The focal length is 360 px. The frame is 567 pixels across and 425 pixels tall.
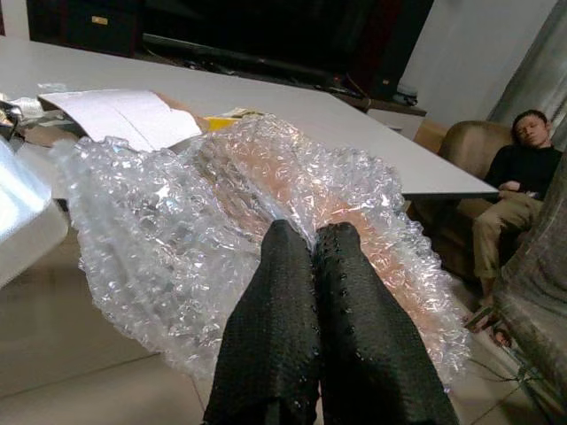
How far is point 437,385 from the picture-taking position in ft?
0.190

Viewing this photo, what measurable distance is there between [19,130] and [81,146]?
1.278ft

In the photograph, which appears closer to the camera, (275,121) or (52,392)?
(275,121)

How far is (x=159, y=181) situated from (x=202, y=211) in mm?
18

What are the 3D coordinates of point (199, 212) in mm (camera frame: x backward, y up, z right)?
(-118, -1, -28)

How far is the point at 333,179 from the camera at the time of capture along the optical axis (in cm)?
13.0

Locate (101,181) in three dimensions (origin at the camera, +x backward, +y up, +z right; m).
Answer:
(-0.113, 0.009, -0.058)

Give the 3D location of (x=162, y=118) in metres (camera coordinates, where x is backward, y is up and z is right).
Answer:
(-0.444, 0.111, -0.150)

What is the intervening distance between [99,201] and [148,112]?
364mm

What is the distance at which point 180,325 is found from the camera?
108mm

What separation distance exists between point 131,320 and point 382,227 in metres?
0.087

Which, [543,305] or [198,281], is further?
[543,305]

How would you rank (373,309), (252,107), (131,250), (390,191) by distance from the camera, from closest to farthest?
1. (373,309)
2. (131,250)
3. (390,191)
4. (252,107)

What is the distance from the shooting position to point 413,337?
0.062 meters

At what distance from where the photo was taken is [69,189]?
0.369 ft

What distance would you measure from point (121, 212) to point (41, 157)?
0.359 meters

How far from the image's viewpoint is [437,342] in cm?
11.0

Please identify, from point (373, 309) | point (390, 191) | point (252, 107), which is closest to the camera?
point (373, 309)

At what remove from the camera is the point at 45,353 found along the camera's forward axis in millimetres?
894

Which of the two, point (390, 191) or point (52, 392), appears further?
point (52, 392)

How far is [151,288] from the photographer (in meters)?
0.109

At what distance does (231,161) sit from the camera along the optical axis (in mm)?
126

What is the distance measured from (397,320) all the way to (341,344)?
11mm
